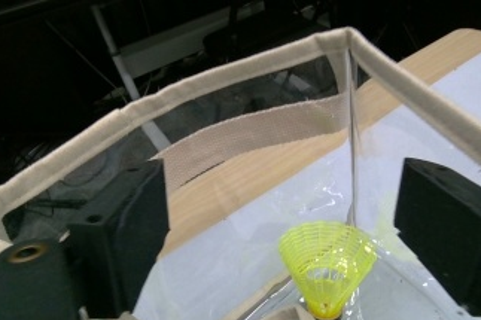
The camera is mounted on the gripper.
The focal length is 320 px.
In the comparison between the bag @ (x=285, y=160) and the yellow shuttlecock @ (x=326, y=249), the closer to the camera is the yellow shuttlecock.
Measured across, the yellow shuttlecock @ (x=326, y=249) comes to 6.0 cm.
